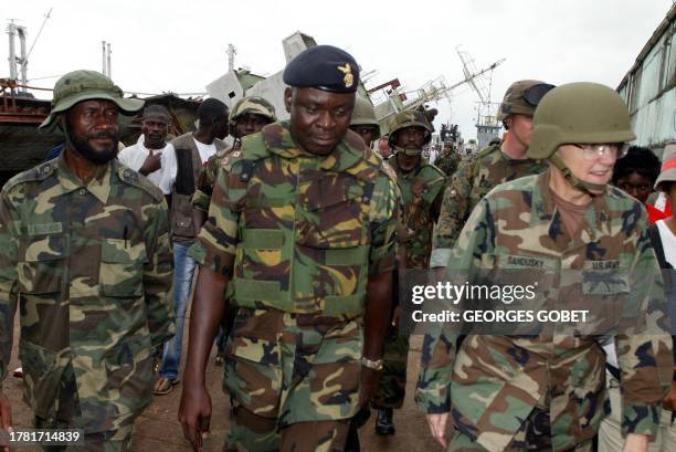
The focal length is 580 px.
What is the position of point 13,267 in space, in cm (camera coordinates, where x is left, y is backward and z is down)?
(140, -250, 18)

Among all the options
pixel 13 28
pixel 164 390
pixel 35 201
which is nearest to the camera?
pixel 35 201

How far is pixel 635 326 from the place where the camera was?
2137 mm

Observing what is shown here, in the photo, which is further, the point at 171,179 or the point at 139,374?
the point at 171,179

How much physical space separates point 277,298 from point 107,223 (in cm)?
90

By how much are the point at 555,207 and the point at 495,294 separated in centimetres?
39

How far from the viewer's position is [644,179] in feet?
11.2

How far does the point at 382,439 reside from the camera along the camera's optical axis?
4297 mm

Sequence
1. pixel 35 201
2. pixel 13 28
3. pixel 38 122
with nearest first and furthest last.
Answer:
pixel 35 201
pixel 38 122
pixel 13 28

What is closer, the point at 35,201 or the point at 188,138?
the point at 35,201

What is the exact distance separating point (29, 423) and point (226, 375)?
2.69 meters

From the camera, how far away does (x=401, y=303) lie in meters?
3.18

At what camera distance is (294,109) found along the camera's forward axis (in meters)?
2.34

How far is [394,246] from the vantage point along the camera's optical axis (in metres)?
2.57

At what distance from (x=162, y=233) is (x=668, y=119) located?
30.7 feet

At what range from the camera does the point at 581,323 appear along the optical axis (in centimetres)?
207

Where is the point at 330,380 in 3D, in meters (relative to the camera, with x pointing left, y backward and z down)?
(0.03, -2.35, 0.63)

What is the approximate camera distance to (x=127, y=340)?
8.58ft

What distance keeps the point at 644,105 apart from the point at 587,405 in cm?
1361

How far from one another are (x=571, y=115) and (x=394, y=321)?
2345mm

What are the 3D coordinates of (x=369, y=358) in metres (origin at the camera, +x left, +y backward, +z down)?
(-0.14, -2.52, 0.58)

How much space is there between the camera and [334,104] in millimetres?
2270

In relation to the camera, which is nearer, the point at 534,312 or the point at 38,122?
the point at 534,312
